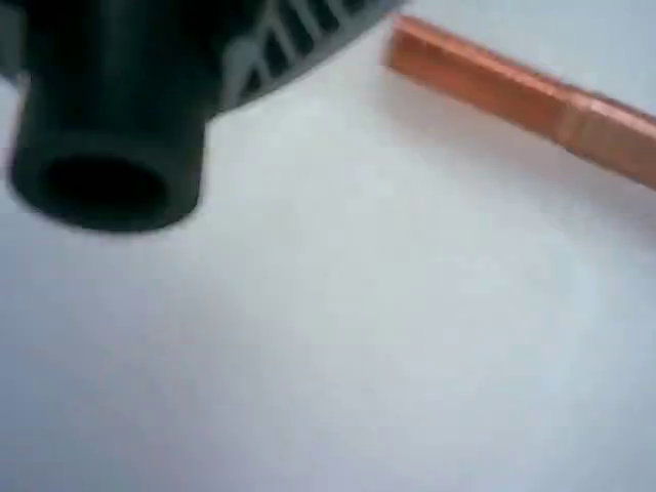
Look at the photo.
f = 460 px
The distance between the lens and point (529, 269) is 156 mm.
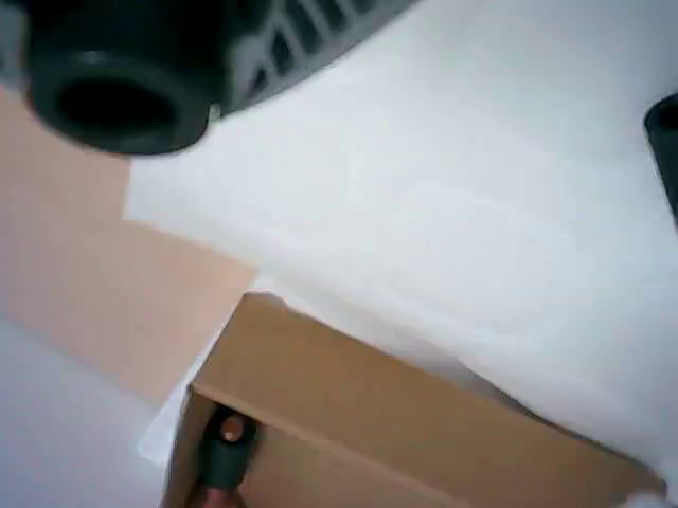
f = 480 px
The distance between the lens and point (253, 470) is 201 mm.
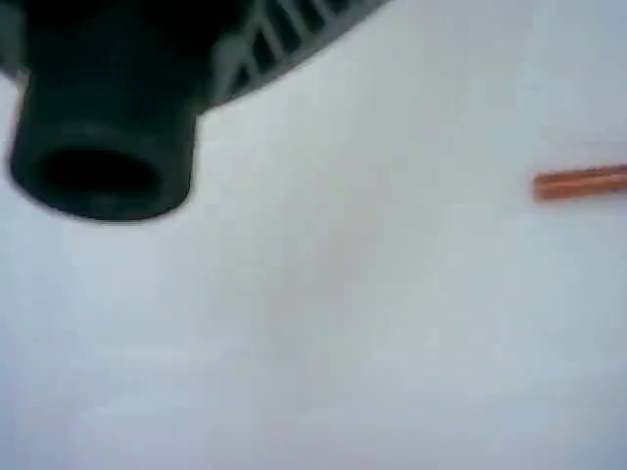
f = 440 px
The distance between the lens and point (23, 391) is 269 mm.
